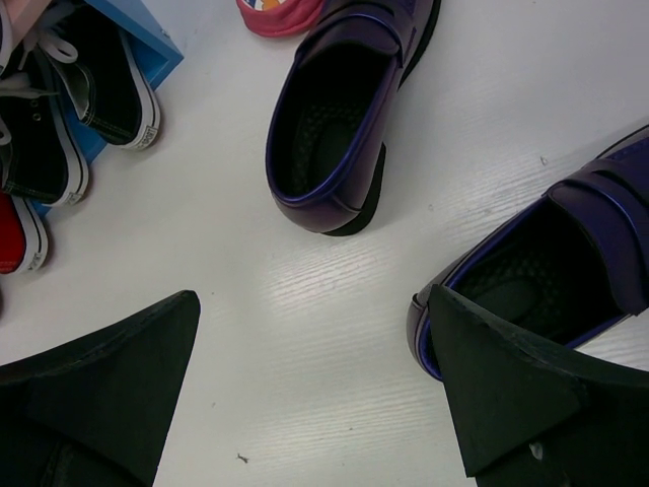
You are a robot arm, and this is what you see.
As the wrist camera sees it, which direction, right or left, brings the gripper toward contact with the pink flip-flop @ (x=267, y=17)? left
To crop the dark purple loafer @ (x=326, y=151) out of the photo while keeping the pink flip-flop @ (x=267, y=17), which edge should you trim from: bottom or top? bottom
In a y-up frame laid over the photo, is the y component of the offset vector from the pink flip-flop @ (x=267, y=17) toward the dark purple loafer @ (x=326, y=151) positive or negative? negative
